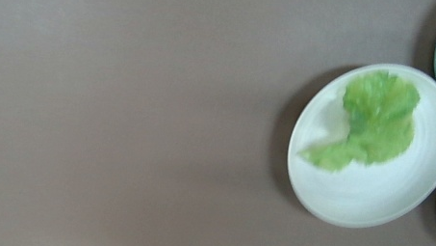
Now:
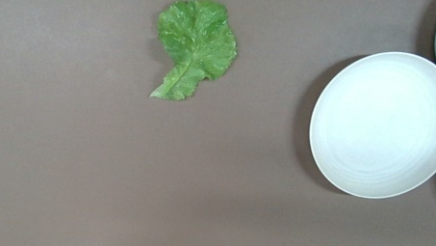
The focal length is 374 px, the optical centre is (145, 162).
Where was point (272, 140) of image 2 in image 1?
[247, 158]
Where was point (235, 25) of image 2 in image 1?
[208, 25]
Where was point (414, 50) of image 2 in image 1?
[411, 61]
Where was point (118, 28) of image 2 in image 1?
[70, 24]
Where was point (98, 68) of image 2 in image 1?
[47, 71]
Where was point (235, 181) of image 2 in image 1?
[203, 202]
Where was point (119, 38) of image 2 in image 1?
[71, 36]
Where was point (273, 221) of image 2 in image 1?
[244, 244]
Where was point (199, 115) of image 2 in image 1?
[165, 128]
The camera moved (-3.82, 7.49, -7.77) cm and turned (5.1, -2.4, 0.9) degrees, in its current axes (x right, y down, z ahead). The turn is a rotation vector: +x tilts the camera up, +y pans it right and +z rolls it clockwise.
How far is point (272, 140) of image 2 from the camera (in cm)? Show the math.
In image 1: (247, 158)
Lens distortion: small
Without the rotation = (247, 158) rotated by (-5.1, 2.4, -0.9) degrees = (265, 190)
Parallax in y = 190 - 140 = 50 px
Pixels from centre = 190 - 162 = 28 px
Depth = (focal length × move down - pixels from centre × move ahead) / parallax = (374 × 7.49 - 28 × (-7.77)) / 50 = (2801.26 - (-217.56)) / 50 = 3018.82 / 50 = 60.4 cm
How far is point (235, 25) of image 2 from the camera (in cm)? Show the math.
In image 1: (208, 25)
Lens distortion: small
Without the rotation = (208, 25) rotated by (-5.1, 2.4, -0.9) degrees = (220, 60)
Parallax in y = 60 - 25 = 35 px
Pixels from centre = 60 - 162 = -102 px
Depth = (focal length × move down - pixels from centre × move ahead) / parallax = (374 × 7.49 - (-102) × (-7.77)) / 35 = (2801.26 - 792.54) / 35 = 2008.72 / 35 = 57.4 cm
